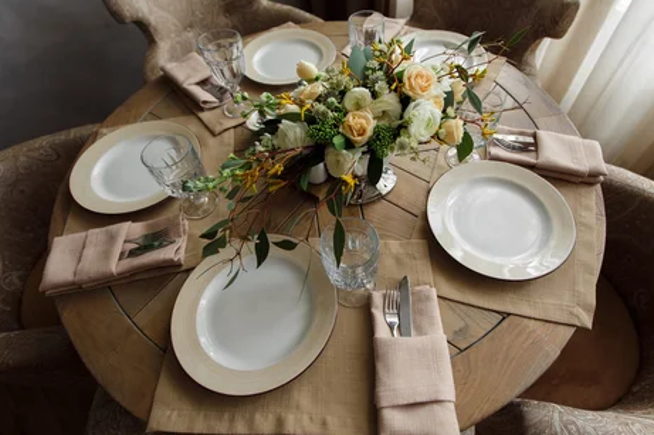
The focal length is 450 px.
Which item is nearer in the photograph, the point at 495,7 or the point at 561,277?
the point at 561,277

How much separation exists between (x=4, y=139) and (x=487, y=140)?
6.81ft

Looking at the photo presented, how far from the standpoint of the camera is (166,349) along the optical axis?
817mm

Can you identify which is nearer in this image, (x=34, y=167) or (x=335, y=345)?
(x=335, y=345)

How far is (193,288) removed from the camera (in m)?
0.86

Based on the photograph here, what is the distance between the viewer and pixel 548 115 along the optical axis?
112cm

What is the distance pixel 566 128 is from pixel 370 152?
0.61 metres

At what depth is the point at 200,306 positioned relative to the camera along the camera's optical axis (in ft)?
2.76

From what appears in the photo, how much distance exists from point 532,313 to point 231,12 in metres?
1.64

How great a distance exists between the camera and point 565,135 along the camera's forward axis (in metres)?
1.04

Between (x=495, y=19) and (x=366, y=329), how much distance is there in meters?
1.34

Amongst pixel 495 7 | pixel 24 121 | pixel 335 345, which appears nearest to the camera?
pixel 335 345

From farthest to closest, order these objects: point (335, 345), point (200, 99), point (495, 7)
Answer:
point (495, 7) → point (200, 99) → point (335, 345)

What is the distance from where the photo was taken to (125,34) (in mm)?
2078

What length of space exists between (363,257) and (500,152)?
1.41ft

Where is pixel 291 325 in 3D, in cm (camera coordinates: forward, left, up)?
(81, 6, -19)

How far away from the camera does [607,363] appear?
3.57ft

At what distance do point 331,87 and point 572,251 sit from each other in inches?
22.6

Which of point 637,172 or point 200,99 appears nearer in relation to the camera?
point 200,99

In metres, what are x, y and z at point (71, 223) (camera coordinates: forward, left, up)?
(1.02, 0.55, -0.01)

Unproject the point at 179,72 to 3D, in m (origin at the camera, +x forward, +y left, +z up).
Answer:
(1.28, 0.41, 0.41)

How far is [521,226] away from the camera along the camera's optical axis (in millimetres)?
902

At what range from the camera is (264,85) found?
126 centimetres
